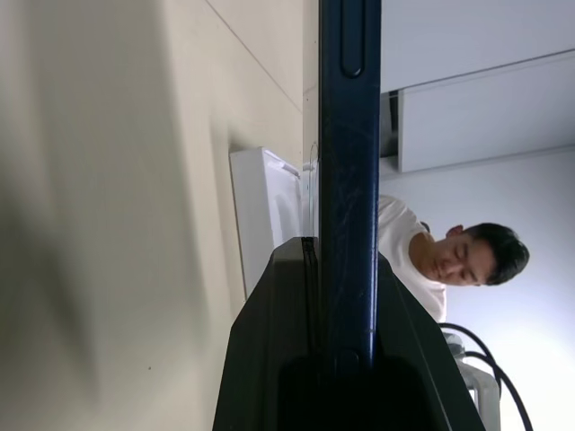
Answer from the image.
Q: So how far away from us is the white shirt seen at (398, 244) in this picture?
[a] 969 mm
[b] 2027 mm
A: a
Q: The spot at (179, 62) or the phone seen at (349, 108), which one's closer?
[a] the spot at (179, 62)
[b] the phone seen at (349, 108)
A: b
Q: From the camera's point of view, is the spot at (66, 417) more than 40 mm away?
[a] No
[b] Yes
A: b
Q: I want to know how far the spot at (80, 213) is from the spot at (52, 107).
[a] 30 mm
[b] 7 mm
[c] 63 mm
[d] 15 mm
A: a
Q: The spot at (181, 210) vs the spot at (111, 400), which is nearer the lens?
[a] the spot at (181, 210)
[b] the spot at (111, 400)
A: b
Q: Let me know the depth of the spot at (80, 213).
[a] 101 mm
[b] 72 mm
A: a
